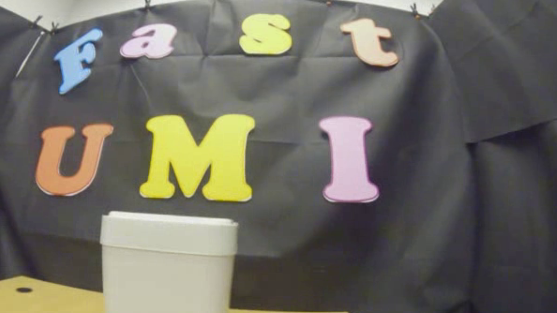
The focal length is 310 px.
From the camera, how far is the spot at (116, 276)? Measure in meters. Around 0.339 meters.
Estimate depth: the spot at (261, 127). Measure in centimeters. It's 94.7 centimeters away.
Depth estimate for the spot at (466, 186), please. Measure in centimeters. 84.7 centimeters or so.
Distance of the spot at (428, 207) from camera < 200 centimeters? Yes.
